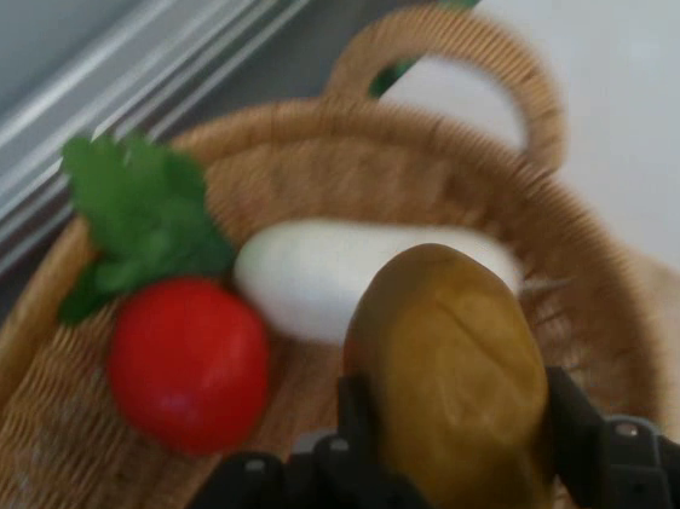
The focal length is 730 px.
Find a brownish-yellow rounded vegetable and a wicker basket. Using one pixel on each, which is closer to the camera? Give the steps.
Brownish-yellow rounded vegetable: at (453, 381), depth ≈ 15.8 cm
Wicker basket: at (30, 485), depth ≈ 29.4 cm
Comparison: 15.8 < 29.4
Closer: brownish-yellow rounded vegetable
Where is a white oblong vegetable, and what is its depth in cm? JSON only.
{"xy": [309, 272], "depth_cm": 30.7}
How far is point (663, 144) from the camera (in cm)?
38.3
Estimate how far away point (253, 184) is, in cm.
33.7
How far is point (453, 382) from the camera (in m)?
0.158
